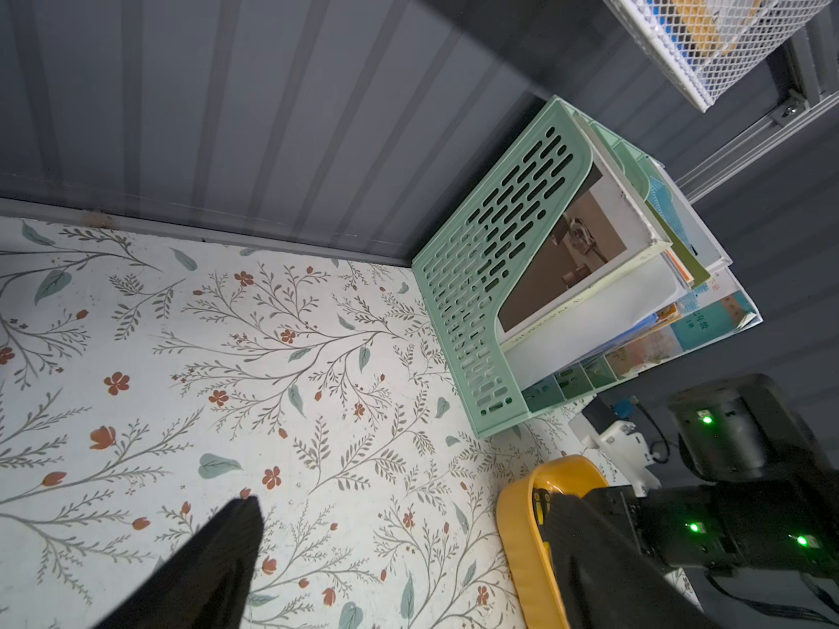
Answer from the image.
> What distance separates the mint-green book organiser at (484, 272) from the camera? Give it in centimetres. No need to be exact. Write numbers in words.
forty-three centimetres
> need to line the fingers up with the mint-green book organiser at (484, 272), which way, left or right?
right
